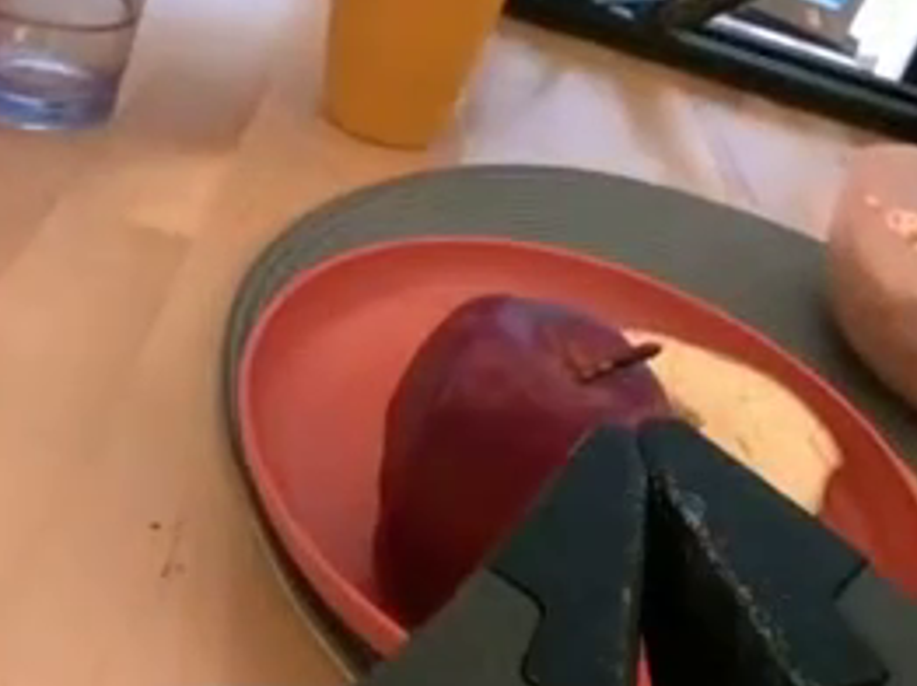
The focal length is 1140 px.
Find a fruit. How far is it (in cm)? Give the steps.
Position in the image: (523, 376)
Edges: (378, 516), (606, 325)
Size in the image = sqrt((606 - 378)**2 + (516 - 325)**2) = 297 px
Physical size ~ 6.7 cm
Depth = focal length * physical size / size in the image = 1140 * 6.7 / 297 = 25.7 cm
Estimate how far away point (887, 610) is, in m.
0.068
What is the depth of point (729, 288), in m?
0.497
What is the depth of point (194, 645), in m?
0.253
